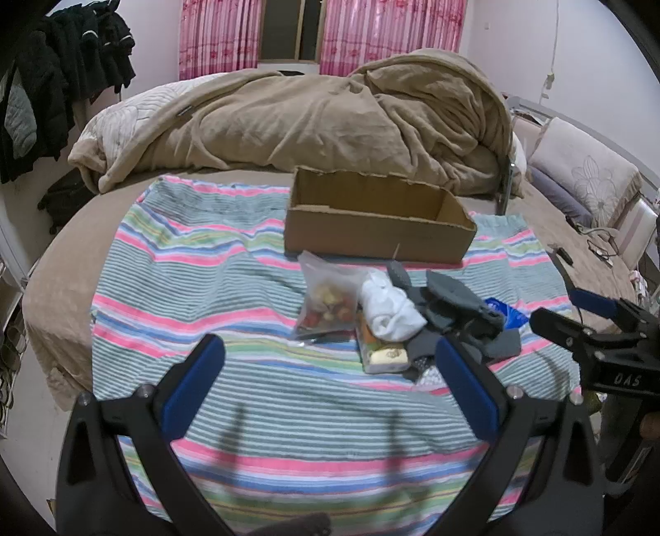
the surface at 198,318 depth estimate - 25.0 centimetres.
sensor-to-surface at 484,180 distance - 60.7 centimetres.
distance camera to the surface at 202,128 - 46.7 centimetres.
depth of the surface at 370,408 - 15.9 centimetres.
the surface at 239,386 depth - 16.0 centimetres.
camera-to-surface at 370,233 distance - 29.9 centimetres.
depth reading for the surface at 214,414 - 14.2 centimetres.
